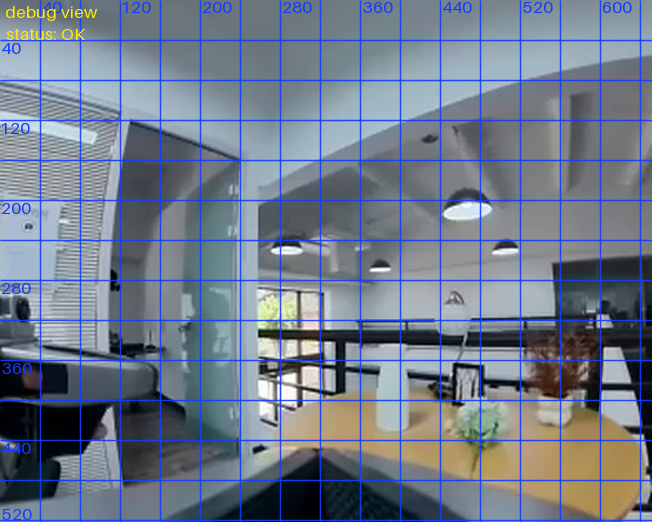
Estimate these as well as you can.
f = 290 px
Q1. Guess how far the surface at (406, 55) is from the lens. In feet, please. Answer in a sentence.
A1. The camera depth at the surface at (406, 55) is 5.4 feet.

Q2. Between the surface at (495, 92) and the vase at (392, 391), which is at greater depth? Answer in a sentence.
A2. For the surface at (495, 92) versus the vase at (392, 391), the deeper object is the surface at (495, 92).

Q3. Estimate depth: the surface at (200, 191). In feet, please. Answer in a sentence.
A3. Along the camera's viewing axis, the surface at (200, 191) is 8.6 feet out.

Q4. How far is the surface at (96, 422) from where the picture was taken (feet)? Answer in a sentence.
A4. The surface at (96, 422) sits 0.5 feet from the camera.

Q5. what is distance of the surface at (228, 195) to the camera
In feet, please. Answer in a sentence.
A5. Relative to the camera, the surface at (228, 195) sits at a depth of 7.4 feet.

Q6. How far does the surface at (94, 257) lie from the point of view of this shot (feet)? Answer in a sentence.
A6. The camera is separated from the surface at (94, 257) by 4.4 feet.

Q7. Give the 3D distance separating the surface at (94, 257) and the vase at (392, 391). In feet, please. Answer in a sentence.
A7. The surface at (94, 257) and the vase at (392, 391) are 5.3 feet apart.

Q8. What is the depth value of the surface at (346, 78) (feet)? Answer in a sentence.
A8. The distance from the camera to the surface at (346, 78) is 6.4 feet.

